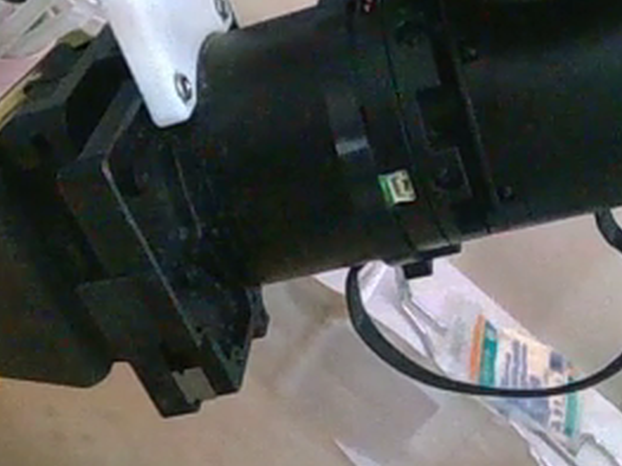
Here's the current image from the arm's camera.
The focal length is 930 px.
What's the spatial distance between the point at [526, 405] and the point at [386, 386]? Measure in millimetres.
452 millimetres.
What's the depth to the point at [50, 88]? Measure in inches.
8 inches.
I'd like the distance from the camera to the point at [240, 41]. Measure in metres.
0.19 metres.
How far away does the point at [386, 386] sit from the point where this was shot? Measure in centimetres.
26 centimetres.
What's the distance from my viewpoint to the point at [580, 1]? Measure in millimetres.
159 millimetres.
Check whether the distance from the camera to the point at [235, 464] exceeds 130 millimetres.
Yes.
